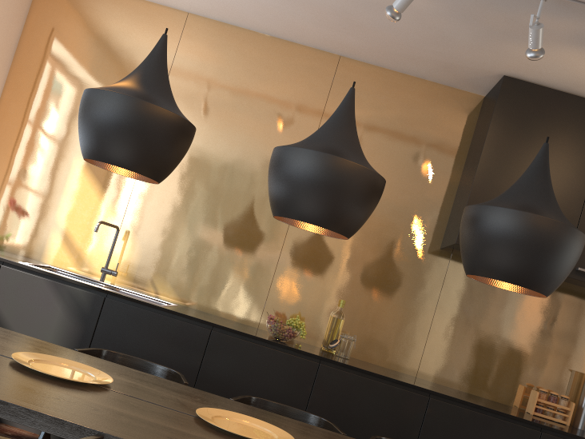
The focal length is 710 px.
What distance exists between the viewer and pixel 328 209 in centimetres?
231

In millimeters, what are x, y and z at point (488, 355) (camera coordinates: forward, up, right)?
(4558, -879, 1267)

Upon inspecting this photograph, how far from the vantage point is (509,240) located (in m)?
2.27

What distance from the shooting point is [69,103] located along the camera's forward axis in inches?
189

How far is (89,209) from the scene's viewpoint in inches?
185

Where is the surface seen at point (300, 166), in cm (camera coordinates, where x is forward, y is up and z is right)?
(230, 17, 3)

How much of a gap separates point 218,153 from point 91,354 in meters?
1.93

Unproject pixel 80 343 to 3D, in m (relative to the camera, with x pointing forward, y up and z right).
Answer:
(3.91, -0.69, -1.19)

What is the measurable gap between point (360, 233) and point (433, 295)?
24.4 inches

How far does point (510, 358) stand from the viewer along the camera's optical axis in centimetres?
455

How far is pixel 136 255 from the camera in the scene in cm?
467

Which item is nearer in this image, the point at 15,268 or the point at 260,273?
the point at 15,268

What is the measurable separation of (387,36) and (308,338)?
1.94 meters

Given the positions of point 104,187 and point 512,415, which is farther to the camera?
point 104,187

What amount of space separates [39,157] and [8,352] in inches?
99.4

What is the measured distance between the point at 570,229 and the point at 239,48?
10.1ft

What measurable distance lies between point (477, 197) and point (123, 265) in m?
2.30

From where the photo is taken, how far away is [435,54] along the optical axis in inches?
169

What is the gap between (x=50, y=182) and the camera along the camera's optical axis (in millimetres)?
4734

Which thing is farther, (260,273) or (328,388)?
(260,273)

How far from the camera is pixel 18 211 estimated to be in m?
4.72
